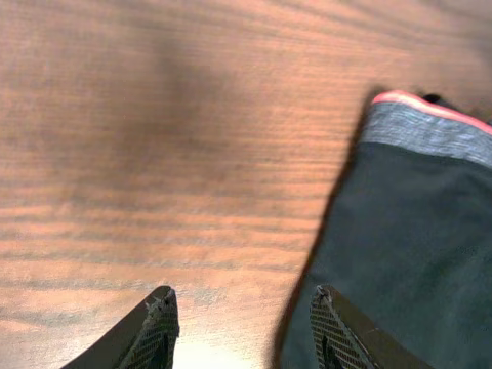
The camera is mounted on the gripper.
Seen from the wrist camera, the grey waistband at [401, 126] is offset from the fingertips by 12 centimeters right.
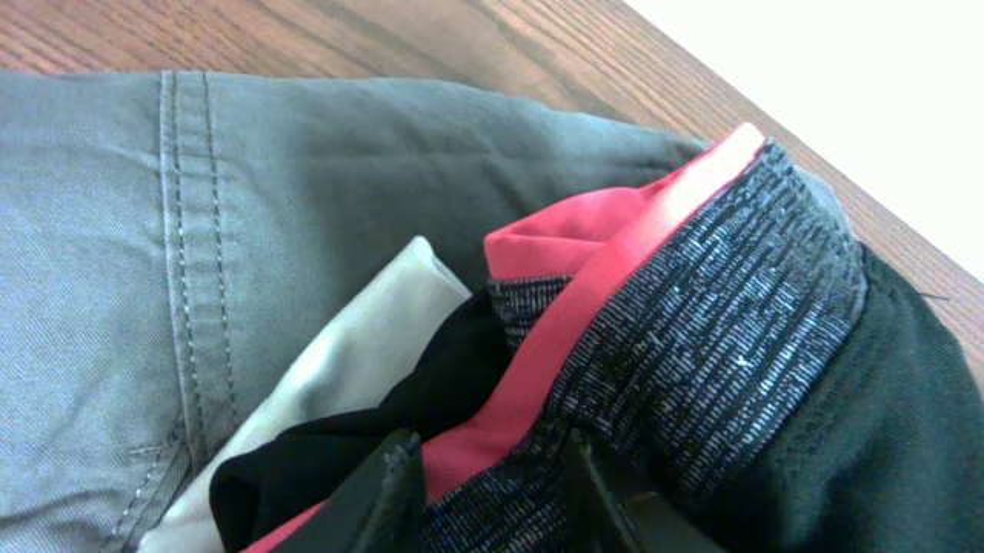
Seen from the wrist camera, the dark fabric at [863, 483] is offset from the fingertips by 7 centimeters right.
